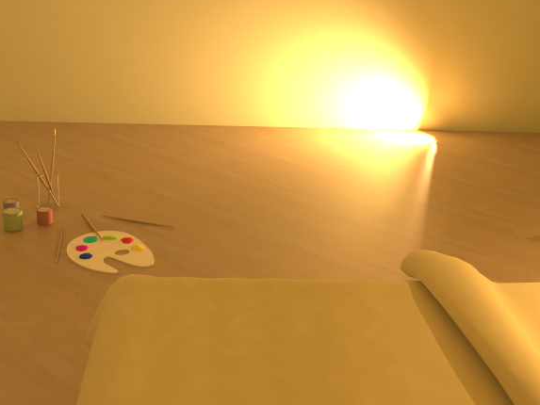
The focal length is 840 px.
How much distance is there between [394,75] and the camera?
471 centimetres

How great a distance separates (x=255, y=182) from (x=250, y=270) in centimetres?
94

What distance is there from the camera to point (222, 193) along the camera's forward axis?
146 inches

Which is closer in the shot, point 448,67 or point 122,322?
point 122,322

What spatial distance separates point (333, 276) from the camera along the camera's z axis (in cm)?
298

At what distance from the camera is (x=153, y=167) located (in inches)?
158

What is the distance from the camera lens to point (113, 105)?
4.66 m

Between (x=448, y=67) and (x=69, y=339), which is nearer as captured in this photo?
(x=69, y=339)

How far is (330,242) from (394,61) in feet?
5.81

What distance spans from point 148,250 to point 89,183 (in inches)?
31.4

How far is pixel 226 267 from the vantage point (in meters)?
3.00

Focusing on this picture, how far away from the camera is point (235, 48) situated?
4589 mm

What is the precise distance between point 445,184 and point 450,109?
0.97m

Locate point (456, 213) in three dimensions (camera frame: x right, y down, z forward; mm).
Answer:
(797, 45, 3616)

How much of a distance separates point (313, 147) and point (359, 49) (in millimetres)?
660

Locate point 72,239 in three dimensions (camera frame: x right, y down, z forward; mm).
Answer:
(-753, 141, 3167)

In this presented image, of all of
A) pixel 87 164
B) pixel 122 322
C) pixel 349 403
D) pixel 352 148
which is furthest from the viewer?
pixel 352 148

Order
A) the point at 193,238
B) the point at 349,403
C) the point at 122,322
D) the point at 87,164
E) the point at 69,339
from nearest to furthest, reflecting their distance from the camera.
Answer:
the point at 349,403 < the point at 122,322 < the point at 69,339 < the point at 193,238 < the point at 87,164

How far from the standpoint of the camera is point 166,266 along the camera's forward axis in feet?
9.81

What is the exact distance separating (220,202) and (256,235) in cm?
39

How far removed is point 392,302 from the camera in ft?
6.22

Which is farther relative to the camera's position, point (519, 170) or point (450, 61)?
point (450, 61)

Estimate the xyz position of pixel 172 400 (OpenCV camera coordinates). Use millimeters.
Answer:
(-173, 351, 1500)
